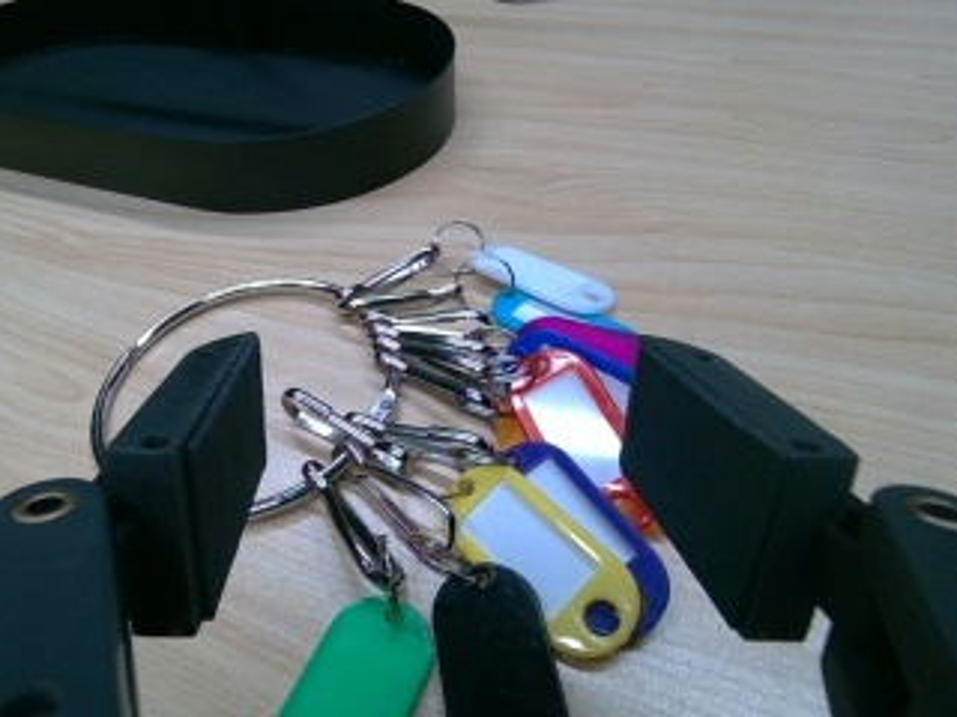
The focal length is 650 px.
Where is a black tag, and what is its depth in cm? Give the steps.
Location: (500, 673)
Edge pixels: (437, 653), (547, 636)
Apparent size = √((547 − 437)² + (653 − 636)²) = 111 px
Actual size ≈ 2.1 cm
Depth = focal length × actual size / apparent size = 650 × 2.1 / 111 = 12.3 cm
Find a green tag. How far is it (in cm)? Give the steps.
Location: (366, 670)
Edge pixels: (312, 657), (432, 657)
Apparent size = 432 − 312 = 120 px
Actual size ≈ 2.3 cm
Depth = focal length × actual size / apparent size = 650 × 2.3 / 120 = 12.5 cm
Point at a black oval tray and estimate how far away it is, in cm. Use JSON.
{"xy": [261, 106], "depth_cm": 31.3}
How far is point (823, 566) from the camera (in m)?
0.071
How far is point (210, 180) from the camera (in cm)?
24.1
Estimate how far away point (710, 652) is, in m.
0.125
